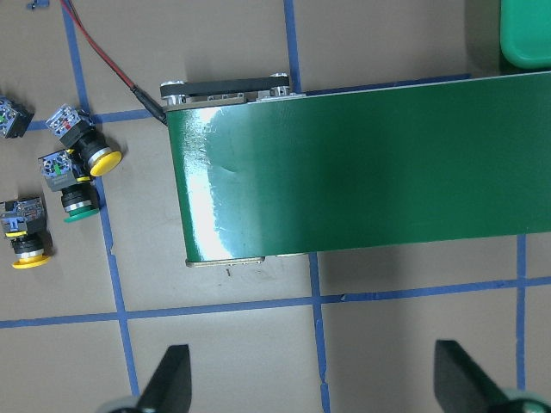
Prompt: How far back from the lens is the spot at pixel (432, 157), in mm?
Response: 377

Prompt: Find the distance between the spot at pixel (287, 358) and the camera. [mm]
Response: 496

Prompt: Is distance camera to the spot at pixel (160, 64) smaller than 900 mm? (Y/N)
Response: Y

